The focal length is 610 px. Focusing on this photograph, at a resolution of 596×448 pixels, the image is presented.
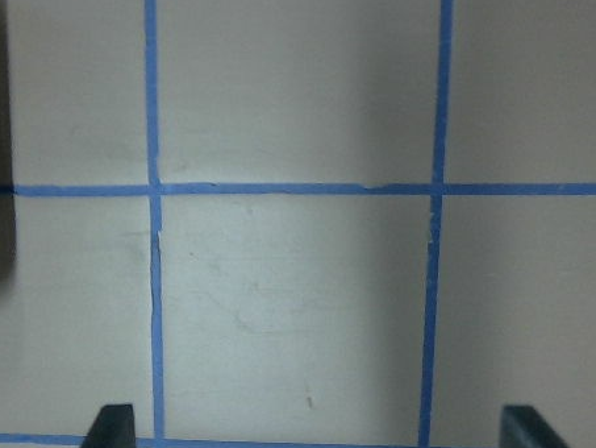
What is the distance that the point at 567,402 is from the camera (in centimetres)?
55.5

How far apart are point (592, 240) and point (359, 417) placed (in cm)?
25.2

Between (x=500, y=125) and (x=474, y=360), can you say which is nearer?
(x=500, y=125)

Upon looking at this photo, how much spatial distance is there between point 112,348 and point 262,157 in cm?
22.1

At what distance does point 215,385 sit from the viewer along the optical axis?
55.5 centimetres

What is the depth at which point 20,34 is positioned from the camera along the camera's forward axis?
49.7 cm

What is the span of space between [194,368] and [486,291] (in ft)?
0.872

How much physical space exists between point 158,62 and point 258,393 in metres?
0.304

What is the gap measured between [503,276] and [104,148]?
0.359m

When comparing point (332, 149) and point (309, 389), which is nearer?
point (332, 149)

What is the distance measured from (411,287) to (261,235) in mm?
138

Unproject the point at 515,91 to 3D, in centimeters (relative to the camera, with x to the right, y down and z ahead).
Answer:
(17.7, -10.8, 50.5)

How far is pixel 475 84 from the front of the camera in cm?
50.4

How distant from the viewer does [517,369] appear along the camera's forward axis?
550mm

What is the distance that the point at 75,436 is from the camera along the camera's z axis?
1.855 feet

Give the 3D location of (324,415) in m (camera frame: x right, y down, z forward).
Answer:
(0.023, 0.173, 0.560)

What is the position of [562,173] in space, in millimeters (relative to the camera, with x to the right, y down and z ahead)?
(219, -42, 518)

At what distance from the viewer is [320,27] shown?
0.496 meters

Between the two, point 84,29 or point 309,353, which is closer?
point 84,29

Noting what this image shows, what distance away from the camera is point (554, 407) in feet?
1.826

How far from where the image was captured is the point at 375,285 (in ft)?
1.763
